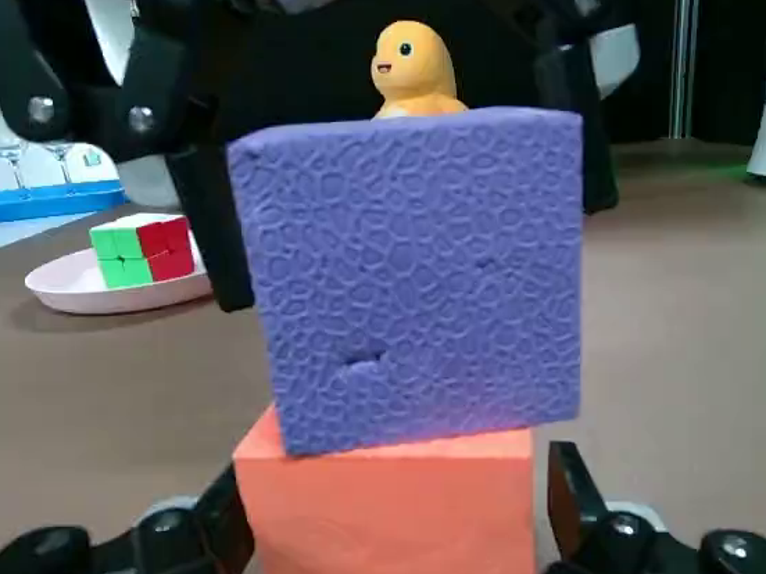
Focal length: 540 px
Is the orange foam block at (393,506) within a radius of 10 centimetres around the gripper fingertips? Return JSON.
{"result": true}
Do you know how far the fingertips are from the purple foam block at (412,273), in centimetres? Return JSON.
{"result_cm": 8.2}
